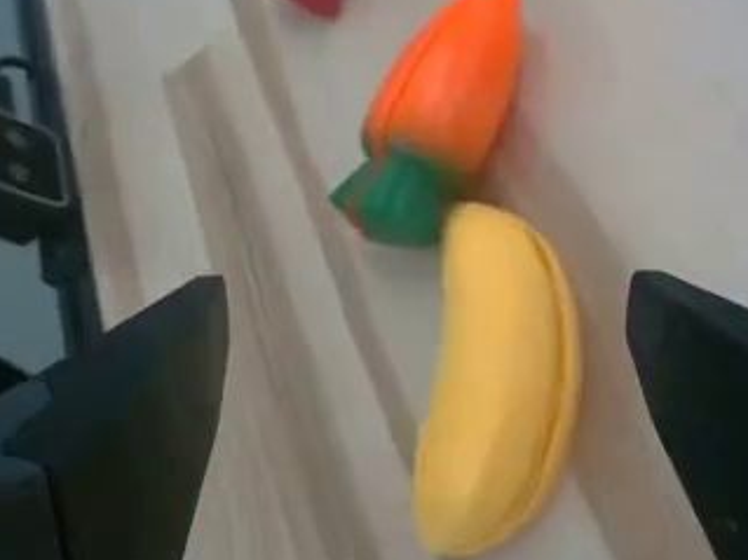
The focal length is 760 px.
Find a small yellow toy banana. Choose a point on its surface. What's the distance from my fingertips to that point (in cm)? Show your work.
Where the fingertips would meet: at (430, 300), depth: about 10.9 cm
Small yellow toy banana: at (498, 427), depth: about 18.3 cm
Ahead = object depth - fingertip depth = 18.3 - 10.9 = 7.4 cm
Right of the fingertips: about 2.4 cm
Down from the fingertips: about 4.3 cm
Total distance = sqrt(ahead^2 + right^2 + down^2) = sqrt(7.4^2 + 2.4^2 + 4.3^2) = 8.9 cm
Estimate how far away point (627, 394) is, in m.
0.201
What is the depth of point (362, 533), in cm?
22.1
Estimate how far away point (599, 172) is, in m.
0.227
